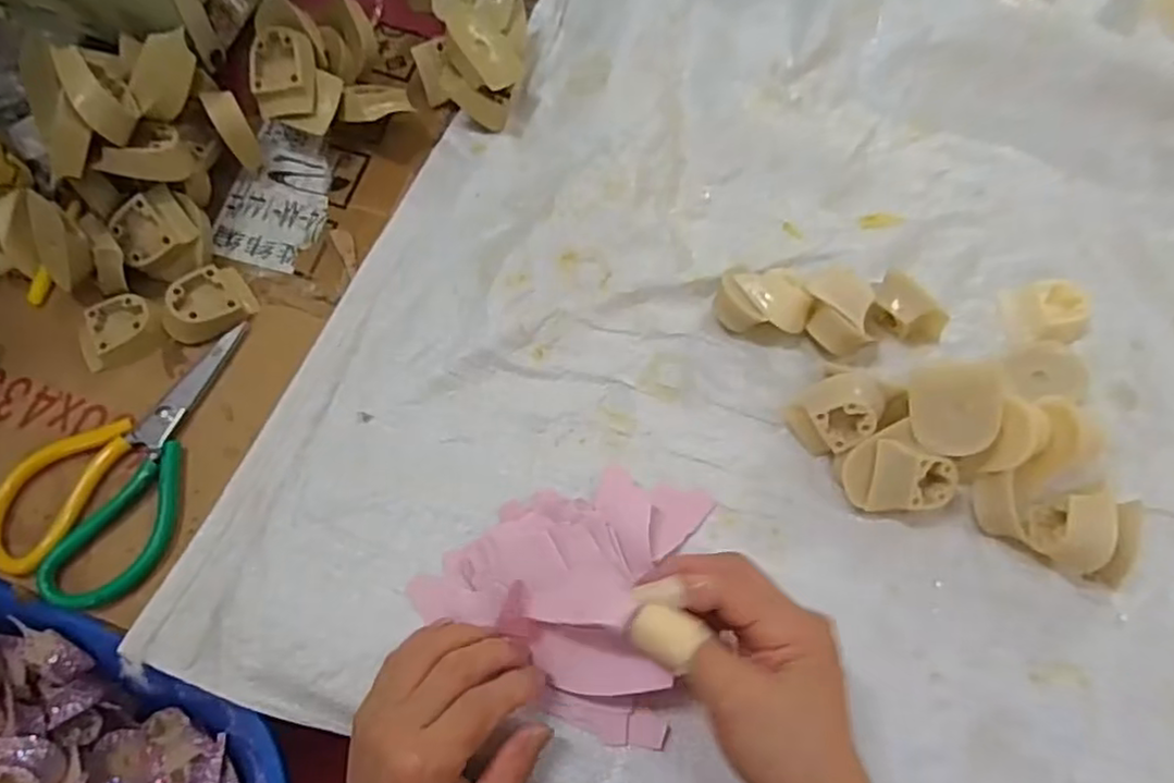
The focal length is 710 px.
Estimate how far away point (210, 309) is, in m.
0.441
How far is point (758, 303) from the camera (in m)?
0.428
